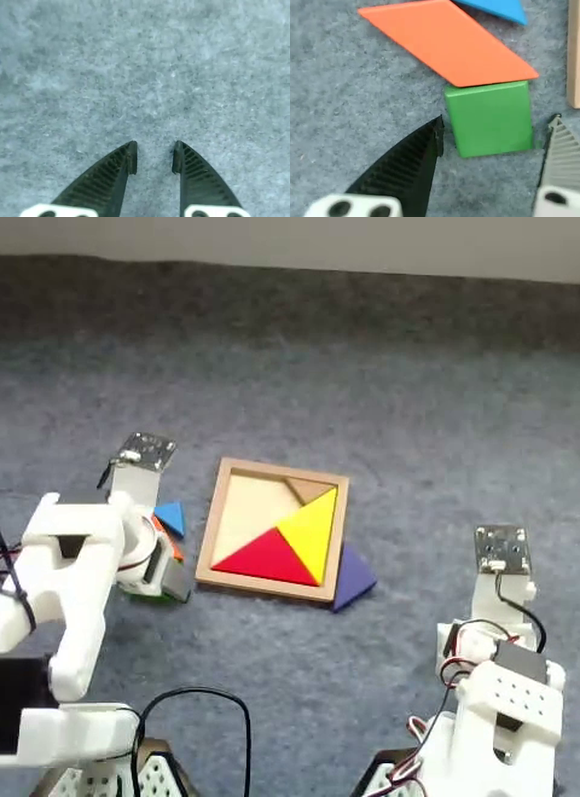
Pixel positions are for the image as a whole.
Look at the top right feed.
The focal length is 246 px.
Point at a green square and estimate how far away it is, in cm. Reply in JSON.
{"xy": [489, 118], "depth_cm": 10.6}
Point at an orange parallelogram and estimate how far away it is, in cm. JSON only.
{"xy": [447, 41], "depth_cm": 9.5}
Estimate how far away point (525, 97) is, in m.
0.102
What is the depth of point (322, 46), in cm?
10.7
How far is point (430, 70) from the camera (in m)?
0.110
